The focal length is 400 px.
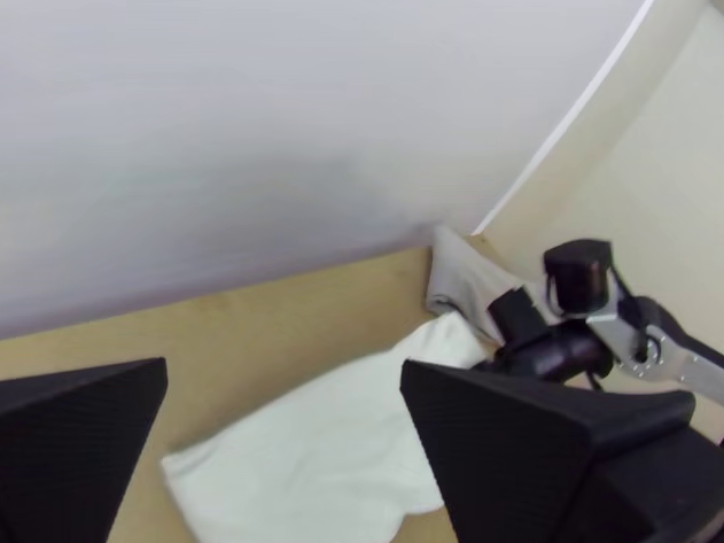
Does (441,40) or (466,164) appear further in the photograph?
(466,164)

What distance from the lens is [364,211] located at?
67.7cm

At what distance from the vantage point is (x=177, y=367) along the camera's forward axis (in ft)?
1.229

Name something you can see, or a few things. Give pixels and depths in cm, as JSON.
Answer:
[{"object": "t-shirt", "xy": [321, 456], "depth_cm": 39.4}]

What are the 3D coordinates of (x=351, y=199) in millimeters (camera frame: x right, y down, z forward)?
(-15, -114, 621)

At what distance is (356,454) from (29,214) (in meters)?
0.437

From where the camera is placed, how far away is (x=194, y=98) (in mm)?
317

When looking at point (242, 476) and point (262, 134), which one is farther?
point (262, 134)

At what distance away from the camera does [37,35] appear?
17.3cm

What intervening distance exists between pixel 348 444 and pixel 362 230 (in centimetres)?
41.3

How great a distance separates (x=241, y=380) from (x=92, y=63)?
13.63 inches

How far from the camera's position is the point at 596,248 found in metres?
0.326

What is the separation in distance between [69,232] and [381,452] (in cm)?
43.3

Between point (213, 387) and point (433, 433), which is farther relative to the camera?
point (213, 387)

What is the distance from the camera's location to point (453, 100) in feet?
1.817

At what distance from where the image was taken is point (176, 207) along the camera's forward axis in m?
0.414

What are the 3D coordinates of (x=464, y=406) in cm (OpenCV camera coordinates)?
(2.3, 2.9, 8.0)

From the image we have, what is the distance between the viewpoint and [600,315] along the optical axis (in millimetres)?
317
